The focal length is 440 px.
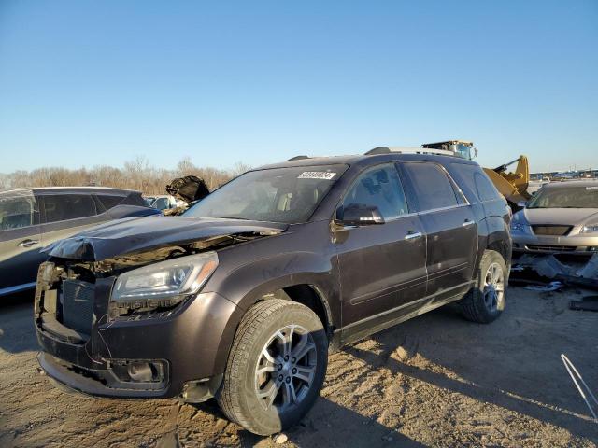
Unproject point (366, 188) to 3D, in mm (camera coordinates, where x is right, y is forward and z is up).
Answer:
(572, 3699, 304)

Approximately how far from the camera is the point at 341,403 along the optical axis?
3154 millimetres

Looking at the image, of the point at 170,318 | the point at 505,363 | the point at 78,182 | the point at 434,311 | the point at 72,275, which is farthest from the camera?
the point at 78,182

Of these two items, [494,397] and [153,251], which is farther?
[494,397]

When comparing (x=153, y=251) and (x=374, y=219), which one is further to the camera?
(x=374, y=219)

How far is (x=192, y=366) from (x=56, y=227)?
5330mm

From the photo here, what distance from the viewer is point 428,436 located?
2.72 metres

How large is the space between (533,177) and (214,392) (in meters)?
70.3

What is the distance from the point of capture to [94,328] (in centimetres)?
247

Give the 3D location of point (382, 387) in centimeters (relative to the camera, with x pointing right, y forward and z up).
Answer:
(65, 340, -127)

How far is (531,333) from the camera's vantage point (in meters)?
4.53

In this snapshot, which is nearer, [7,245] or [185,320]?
[185,320]

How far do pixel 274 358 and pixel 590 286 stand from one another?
5179 millimetres

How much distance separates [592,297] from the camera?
546cm

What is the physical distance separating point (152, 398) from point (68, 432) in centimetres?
92

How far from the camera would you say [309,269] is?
2.94m

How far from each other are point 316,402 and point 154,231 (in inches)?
65.3

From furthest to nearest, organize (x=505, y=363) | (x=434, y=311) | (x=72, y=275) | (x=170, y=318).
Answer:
(x=434, y=311), (x=505, y=363), (x=72, y=275), (x=170, y=318)

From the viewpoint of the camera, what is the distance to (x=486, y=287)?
4.84m

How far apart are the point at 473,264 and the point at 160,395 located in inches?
135

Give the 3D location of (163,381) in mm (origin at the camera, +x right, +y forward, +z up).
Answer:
(-748, 2412, -867)

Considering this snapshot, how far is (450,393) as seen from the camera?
10.8 feet

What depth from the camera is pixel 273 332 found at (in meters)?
2.68
